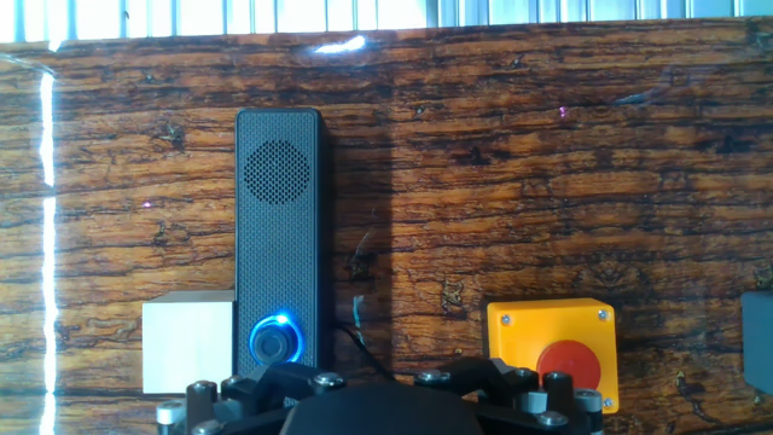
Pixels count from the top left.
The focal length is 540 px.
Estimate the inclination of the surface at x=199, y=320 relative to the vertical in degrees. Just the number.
89
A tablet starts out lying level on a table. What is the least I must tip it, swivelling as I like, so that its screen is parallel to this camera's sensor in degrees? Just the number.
1
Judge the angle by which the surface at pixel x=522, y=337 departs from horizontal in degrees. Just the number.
4
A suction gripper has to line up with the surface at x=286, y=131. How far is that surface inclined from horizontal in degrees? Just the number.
5
